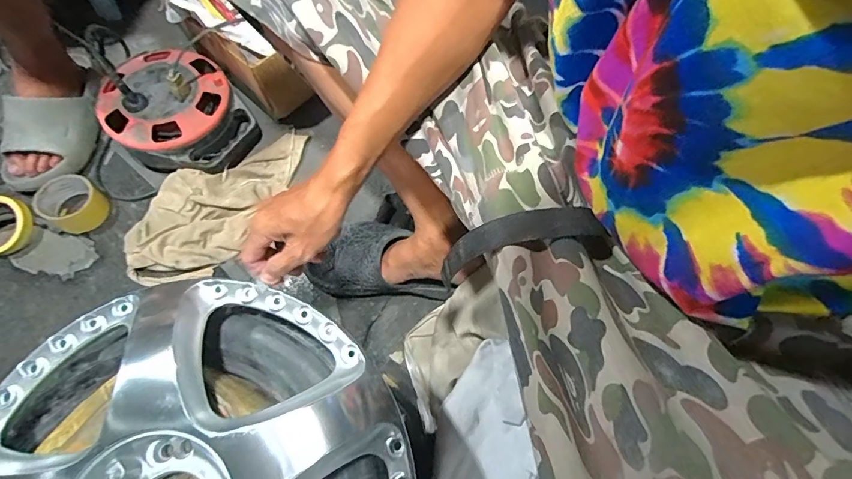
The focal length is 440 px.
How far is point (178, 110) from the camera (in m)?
0.68
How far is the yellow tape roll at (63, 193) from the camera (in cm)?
70.5
